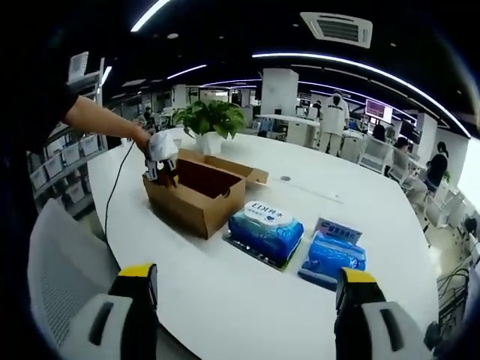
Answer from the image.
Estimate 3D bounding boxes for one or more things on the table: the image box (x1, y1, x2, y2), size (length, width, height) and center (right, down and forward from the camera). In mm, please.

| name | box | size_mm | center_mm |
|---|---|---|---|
| blue wet wipes pack | [228, 201, 304, 267] | [144, 81, 71] | [53, 107, 315] |

